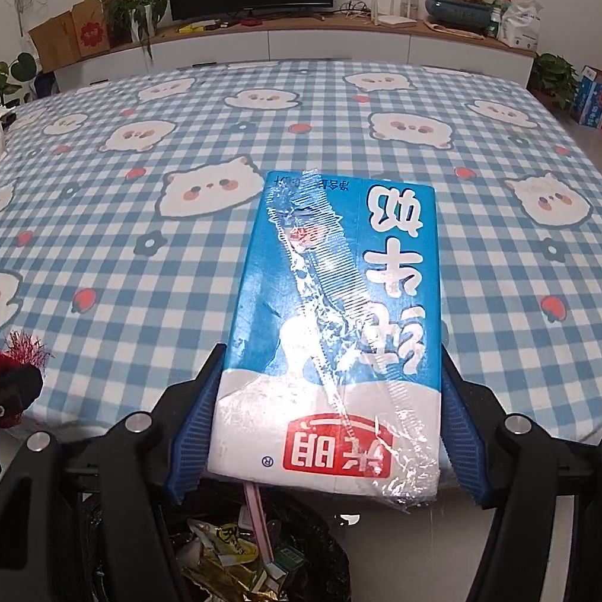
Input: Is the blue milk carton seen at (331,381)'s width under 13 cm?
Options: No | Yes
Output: Yes
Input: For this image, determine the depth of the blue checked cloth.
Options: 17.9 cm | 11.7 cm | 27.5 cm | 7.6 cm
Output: 27.5 cm
